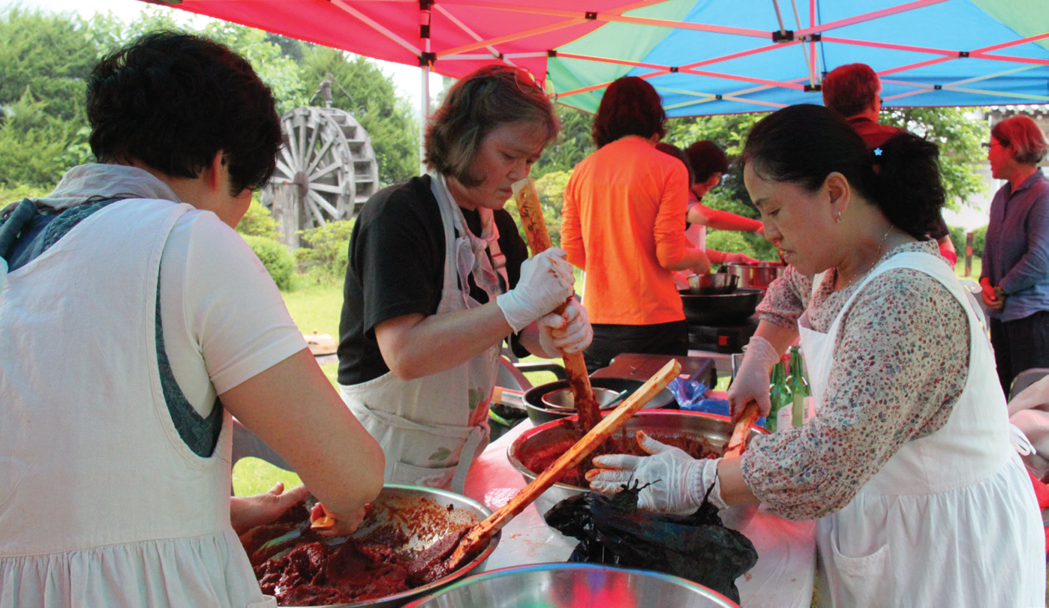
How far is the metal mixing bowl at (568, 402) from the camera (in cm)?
221.3
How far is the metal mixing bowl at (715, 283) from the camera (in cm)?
409.0
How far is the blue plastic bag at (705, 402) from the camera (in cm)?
253.3
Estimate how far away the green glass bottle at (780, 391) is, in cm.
217.4
